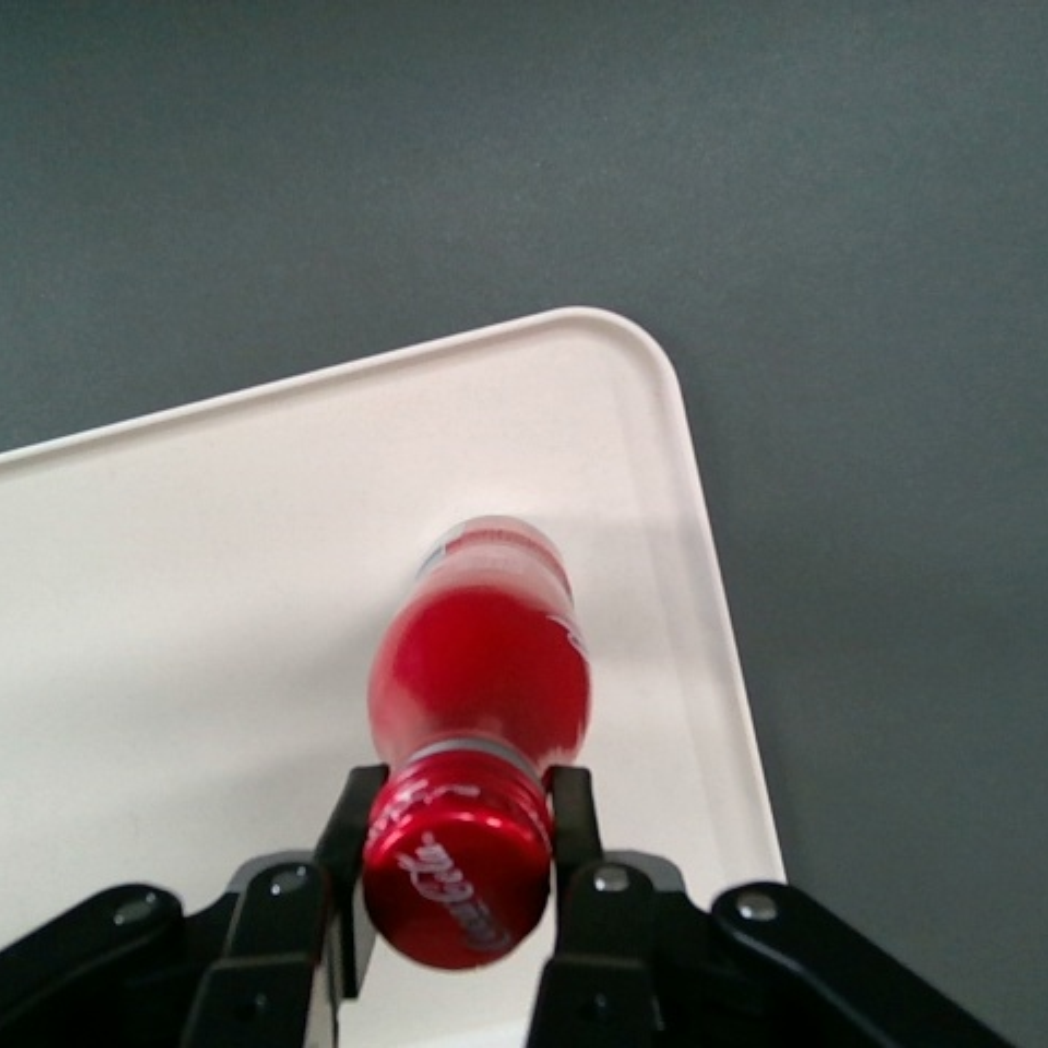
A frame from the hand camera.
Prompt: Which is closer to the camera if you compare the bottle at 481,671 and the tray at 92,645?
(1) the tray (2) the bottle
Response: 2

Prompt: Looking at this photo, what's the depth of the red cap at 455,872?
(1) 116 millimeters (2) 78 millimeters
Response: 1

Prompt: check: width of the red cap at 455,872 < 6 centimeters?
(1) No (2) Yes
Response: 2

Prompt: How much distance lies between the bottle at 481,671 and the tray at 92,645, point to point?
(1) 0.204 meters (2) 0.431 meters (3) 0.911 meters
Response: 1

